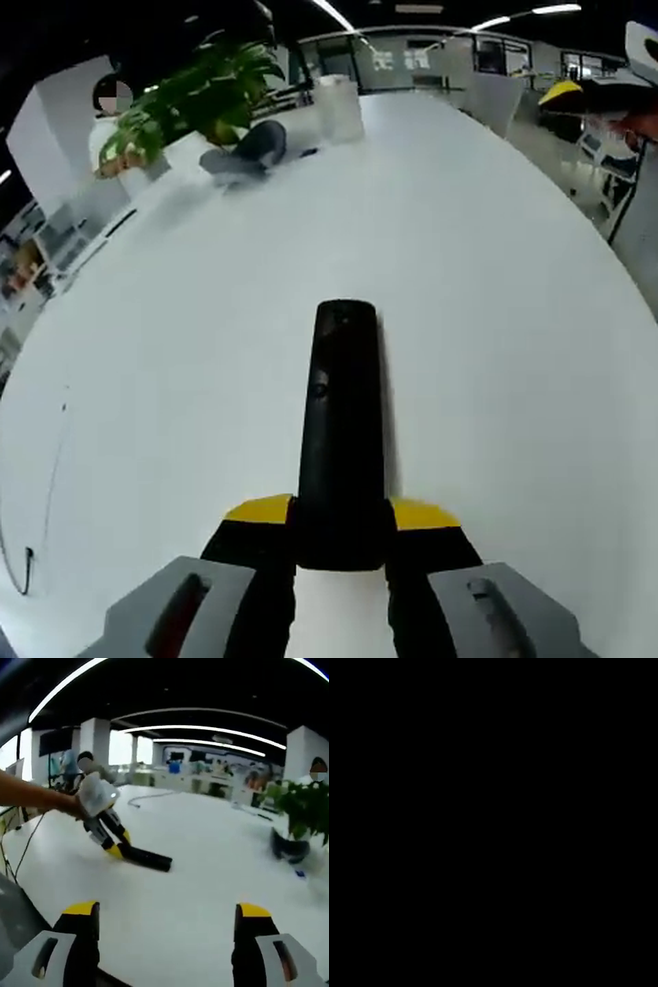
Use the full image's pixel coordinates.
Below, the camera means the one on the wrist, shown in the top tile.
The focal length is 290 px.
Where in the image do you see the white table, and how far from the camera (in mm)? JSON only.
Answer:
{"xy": [507, 343], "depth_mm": 154}

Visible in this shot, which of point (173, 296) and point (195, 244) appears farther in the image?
point (195, 244)

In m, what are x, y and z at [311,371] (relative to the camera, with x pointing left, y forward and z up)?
(0.009, 0.143, -0.021)

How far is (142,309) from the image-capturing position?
0.922ft

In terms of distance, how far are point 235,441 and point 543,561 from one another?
185mm

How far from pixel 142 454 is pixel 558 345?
29.7 cm

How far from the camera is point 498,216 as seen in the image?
0.23 metres

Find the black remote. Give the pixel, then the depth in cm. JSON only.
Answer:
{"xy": [340, 425], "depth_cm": 11.9}

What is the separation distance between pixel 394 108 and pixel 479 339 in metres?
0.86

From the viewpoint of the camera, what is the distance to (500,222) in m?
0.23

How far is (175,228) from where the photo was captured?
40.9cm

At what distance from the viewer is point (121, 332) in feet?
0.88

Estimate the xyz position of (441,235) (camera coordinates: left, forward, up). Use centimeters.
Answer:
(-9.7, 23.1, 8.4)

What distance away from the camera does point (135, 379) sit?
21.6cm

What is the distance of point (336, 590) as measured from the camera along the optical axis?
0.10 metres

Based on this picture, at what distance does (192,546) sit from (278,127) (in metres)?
0.59

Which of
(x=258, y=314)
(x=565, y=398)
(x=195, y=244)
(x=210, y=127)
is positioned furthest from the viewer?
(x=210, y=127)

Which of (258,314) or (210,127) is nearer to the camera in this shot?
(258,314)

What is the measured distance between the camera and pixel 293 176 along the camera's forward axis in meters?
0.40
